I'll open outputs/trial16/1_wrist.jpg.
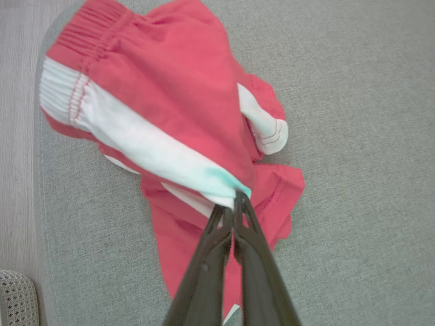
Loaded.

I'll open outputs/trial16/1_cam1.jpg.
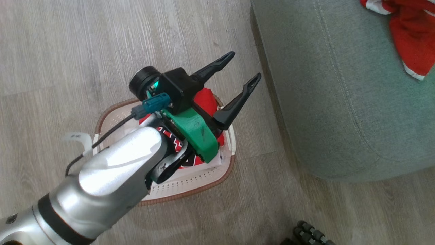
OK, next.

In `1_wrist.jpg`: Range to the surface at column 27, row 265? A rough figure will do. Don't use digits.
four hundred seventy-three millimetres
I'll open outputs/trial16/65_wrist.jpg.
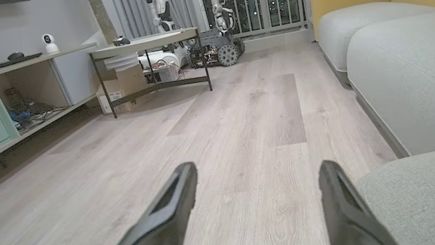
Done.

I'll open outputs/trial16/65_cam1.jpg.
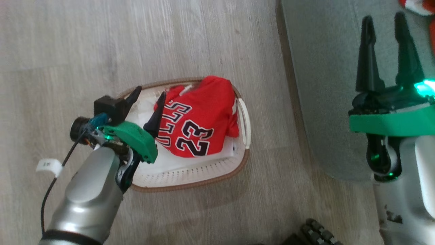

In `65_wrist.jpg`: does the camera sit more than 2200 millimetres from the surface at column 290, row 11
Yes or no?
yes
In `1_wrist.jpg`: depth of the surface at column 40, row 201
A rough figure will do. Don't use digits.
one hundred ninety-four millimetres
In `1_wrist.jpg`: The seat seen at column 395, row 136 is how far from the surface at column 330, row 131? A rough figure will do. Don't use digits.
sixty-five millimetres
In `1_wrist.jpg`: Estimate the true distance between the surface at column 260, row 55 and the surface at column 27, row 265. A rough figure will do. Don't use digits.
five hundred ninety millimetres
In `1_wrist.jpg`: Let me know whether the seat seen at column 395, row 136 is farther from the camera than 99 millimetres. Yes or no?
yes
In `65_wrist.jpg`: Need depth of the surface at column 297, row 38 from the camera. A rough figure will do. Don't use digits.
three thousand seven hundred millimetres
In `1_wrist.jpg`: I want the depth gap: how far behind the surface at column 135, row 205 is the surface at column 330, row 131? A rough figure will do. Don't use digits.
thirty-two millimetres
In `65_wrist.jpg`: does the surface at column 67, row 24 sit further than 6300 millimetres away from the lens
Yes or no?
no
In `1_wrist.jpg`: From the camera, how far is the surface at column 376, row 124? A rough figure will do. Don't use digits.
two hundred twenty millimetres
